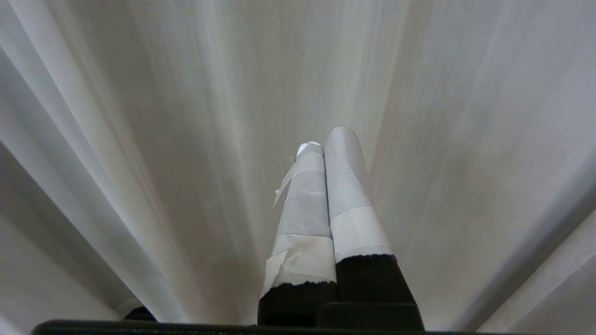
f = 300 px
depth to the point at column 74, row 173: 0.356 m.
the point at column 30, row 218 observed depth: 0.380 m.
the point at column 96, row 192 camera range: 0.377 m.
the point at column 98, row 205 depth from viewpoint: 0.391 m.
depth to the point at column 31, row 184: 0.356 m.
